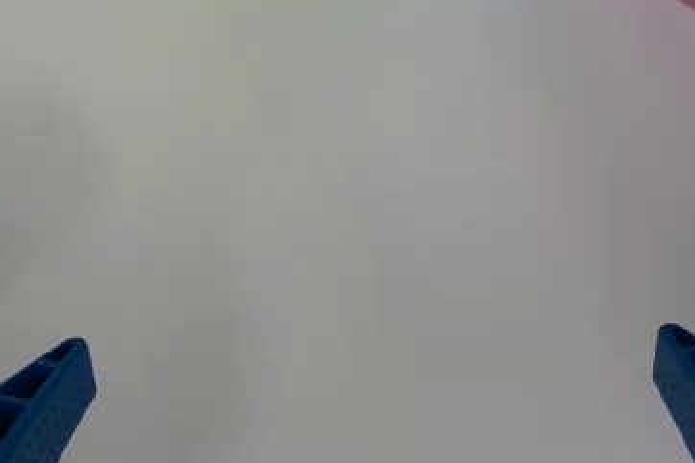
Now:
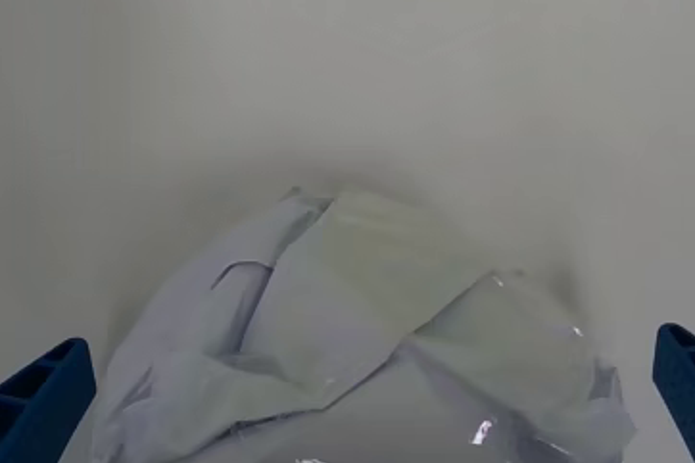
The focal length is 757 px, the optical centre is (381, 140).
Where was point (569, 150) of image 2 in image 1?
[25, 107]
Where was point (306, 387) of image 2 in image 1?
out of view
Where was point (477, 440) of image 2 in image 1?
out of view
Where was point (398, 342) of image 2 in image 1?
out of view
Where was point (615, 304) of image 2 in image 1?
[38, 185]
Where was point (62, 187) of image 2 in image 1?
out of view
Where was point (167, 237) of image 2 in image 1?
out of view
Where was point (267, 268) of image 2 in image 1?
out of view
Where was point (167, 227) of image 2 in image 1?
out of view
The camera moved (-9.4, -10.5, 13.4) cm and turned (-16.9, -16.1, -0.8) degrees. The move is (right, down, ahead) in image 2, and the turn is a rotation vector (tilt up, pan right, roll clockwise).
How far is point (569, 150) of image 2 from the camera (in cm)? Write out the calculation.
Match in image 1: (25, 107)
Lens distortion: small
With the camera's turn undone = (25, 107) rotated by (16.9, 16.1, 0.8) degrees = (251, -118)
Disparity in x = 251 − 569 = -318 px
Pixels from centre = 251 − 381 = -130 px
Depth = (focal length × move right − pixels from centre × move ahead) / disparity = (757 × (-9.4) − (-130) × 13.4) / (-318) = (-7115.8 − (-1742)) / (-318) = -5373.8 / (-318) = 16.9 cm
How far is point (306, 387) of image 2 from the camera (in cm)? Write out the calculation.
Match in image 1: out of view, so can't triangulate
Depth ≈ 9.3 cm
